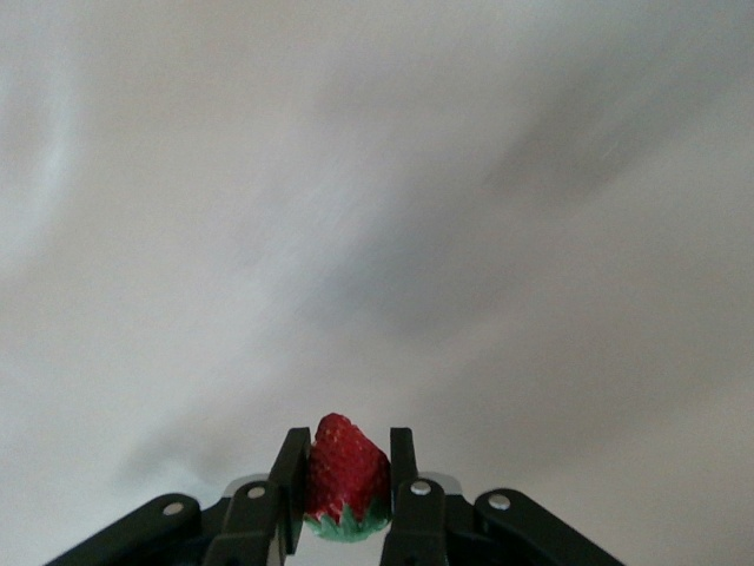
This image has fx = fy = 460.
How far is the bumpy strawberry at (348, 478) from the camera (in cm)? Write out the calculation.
Physical span ≈ 3.6 cm
Edge pixels: (348, 419), (348, 541)
Span in pixels = 541 - 419 = 122 px
Depth = focal length × physical span / span in pixels = 460 × 3.6 / 122 = 13.6 cm
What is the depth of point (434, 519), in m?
0.103
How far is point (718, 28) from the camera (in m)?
0.182
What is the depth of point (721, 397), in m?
0.267
